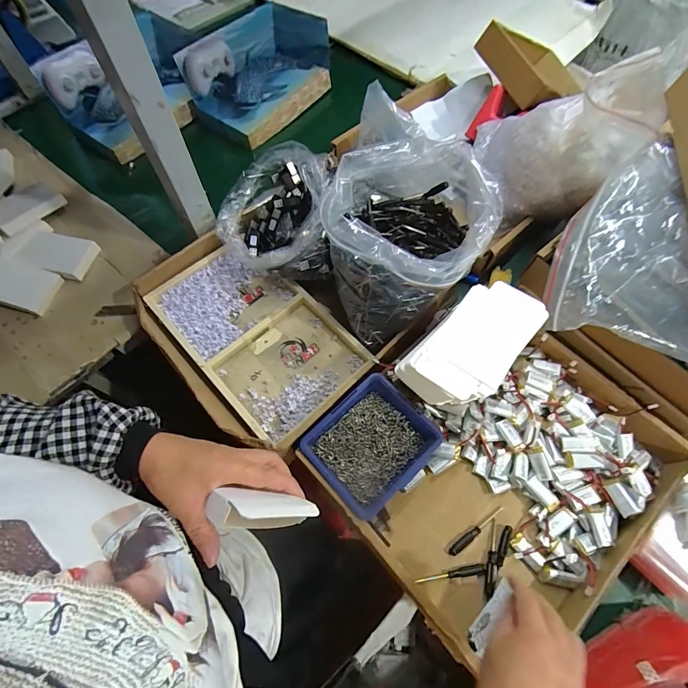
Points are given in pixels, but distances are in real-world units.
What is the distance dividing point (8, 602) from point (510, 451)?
0.481 meters

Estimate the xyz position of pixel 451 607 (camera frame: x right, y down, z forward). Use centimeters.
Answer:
(12.4, 30.5, 41.9)

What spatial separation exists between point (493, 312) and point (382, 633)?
2.229 ft

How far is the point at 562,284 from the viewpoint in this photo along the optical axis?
0.445 m

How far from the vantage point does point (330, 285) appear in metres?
0.598

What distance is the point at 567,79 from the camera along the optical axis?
0.900m

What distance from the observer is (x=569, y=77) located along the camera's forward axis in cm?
89.8

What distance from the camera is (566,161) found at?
50.9cm

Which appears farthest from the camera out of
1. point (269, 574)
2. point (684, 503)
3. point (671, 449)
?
point (671, 449)

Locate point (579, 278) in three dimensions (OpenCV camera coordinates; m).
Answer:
(0.284, -0.079, 0.437)

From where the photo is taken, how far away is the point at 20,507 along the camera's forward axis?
0.644ft

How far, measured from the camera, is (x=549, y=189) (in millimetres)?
542

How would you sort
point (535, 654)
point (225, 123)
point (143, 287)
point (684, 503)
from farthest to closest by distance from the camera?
point (225, 123) → point (143, 287) → point (684, 503) → point (535, 654)

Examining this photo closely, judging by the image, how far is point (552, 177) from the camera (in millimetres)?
526

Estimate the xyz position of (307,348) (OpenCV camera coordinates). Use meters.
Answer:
(-0.056, 0.007, 0.555)

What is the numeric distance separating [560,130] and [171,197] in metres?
0.576

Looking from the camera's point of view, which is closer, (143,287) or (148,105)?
(148,105)

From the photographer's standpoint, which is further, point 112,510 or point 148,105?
point 148,105

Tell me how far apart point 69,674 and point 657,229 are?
62.5cm

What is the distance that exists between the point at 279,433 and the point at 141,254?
41.4 cm

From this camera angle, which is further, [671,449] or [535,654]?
[671,449]

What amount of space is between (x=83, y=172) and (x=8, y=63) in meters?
0.265

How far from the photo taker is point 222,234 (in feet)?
1.907
